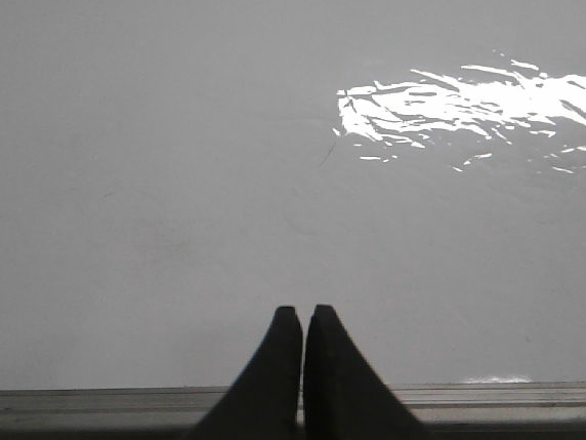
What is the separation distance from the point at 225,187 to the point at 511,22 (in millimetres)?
203

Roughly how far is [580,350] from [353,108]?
17.3cm

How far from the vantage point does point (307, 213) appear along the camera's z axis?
10.88 inches

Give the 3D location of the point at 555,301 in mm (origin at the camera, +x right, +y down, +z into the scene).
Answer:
(134, 41, 259)

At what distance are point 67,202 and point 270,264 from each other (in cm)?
11.7

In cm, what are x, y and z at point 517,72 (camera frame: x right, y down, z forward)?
(13.4, -8.8, 29.7)

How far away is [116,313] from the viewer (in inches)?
10.42

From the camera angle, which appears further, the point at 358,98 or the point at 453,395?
the point at 358,98

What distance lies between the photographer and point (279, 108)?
295mm

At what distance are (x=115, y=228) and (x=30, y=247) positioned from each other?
0.045 m

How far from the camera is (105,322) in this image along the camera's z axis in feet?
0.866

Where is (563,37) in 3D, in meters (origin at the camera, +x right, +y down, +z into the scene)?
(0.165, -0.111, 0.302)

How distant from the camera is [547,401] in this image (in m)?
0.248

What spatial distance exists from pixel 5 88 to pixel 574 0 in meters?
0.351

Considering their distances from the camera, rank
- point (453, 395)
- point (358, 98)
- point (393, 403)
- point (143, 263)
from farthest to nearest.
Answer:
point (358, 98), point (143, 263), point (453, 395), point (393, 403)

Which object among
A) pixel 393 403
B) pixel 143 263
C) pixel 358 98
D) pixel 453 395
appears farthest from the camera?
pixel 358 98

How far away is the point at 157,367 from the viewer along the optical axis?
0.258 m

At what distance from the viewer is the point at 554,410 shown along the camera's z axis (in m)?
0.246

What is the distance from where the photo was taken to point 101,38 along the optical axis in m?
0.311

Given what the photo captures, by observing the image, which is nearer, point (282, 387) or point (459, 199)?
point (282, 387)

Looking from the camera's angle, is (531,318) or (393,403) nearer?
(393,403)

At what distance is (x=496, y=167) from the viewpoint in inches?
11.05

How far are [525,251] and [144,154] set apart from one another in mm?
215
